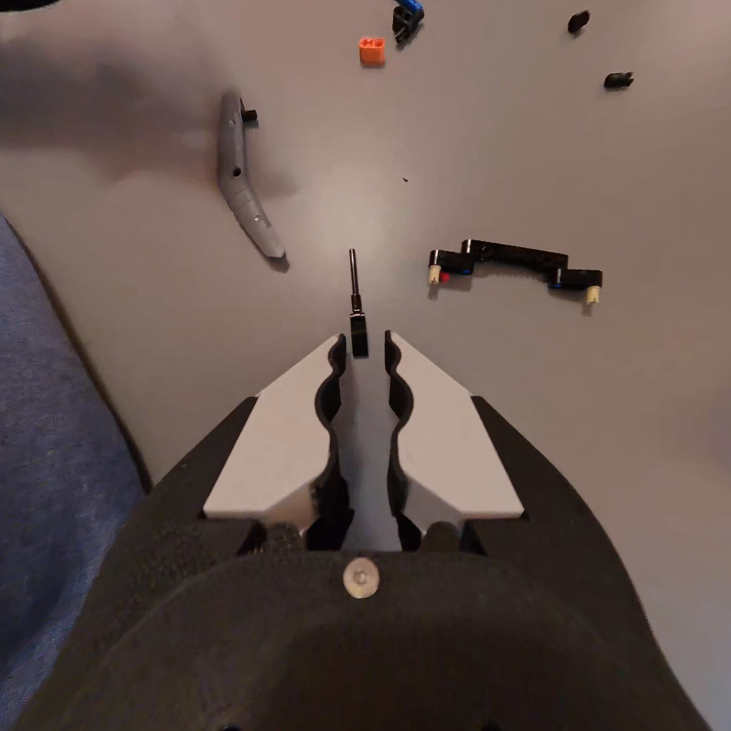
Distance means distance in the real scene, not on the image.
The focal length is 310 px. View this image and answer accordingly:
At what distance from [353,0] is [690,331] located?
0.28m

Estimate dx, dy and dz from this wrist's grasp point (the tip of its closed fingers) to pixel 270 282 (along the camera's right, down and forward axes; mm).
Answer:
(-53, -31, 16)

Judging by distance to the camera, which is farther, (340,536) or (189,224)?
(189,224)

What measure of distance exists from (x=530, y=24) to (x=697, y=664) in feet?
1.13

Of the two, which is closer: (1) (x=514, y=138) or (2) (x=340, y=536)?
(2) (x=340, y=536)

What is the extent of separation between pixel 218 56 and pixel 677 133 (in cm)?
27.6

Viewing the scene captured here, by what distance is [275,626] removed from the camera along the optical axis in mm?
44

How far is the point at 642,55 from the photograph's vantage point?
181mm

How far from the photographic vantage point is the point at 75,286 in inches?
6.76

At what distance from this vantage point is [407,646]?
42 mm

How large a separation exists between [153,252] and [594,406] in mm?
250

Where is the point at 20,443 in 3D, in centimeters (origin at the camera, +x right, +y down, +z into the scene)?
(-13.2, 3.0, 11.7)

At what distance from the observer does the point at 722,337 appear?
0.15 metres

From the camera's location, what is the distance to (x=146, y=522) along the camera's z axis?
0.06 metres

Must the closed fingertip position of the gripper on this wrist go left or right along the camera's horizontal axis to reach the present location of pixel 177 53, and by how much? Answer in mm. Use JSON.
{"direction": "left", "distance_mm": 119}

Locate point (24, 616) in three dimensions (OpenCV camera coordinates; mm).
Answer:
(-124, 92, 112)

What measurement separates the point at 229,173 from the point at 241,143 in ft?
0.07

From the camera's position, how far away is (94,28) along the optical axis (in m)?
0.20

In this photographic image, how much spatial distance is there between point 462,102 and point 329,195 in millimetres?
97

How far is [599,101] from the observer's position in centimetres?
17.8

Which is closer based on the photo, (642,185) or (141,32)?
(642,185)

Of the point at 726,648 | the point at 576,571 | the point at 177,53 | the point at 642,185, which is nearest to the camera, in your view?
the point at 576,571

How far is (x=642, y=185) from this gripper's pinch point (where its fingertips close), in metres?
0.17

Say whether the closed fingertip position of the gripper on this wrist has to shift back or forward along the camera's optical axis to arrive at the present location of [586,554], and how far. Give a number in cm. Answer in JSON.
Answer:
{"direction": "back", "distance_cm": 9.6}

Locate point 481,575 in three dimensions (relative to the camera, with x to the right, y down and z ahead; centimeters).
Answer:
(1.9, 3.4, 5.0)

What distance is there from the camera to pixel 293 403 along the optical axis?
0.09 m

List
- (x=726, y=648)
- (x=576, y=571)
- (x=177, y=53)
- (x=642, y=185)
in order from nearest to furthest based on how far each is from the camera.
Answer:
(x=576, y=571)
(x=726, y=648)
(x=642, y=185)
(x=177, y=53)
